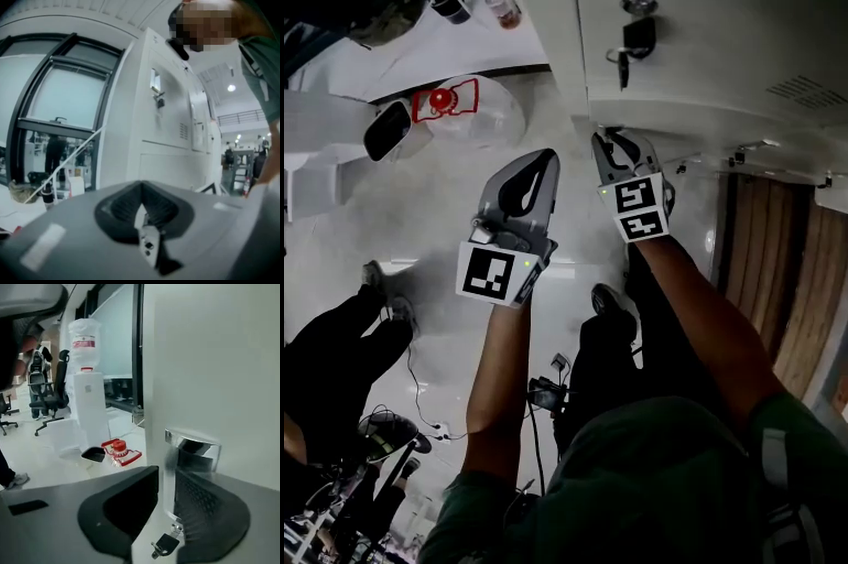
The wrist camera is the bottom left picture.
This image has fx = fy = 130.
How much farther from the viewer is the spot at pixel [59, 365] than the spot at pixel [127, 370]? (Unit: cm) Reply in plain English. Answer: It's 26cm farther away.
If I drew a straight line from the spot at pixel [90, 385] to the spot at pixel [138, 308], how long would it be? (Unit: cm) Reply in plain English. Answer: approx 84cm
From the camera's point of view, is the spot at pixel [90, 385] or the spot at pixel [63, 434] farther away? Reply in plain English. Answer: I'd go with the spot at pixel [63, 434].
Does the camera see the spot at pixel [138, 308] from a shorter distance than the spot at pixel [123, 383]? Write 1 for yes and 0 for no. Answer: 1
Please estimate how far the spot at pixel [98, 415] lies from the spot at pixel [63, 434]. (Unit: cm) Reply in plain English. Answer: Around 49cm, point to point.
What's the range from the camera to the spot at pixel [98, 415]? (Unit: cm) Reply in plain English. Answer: About 126cm.
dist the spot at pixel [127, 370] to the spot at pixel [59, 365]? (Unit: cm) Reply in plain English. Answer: Estimated: 112cm.
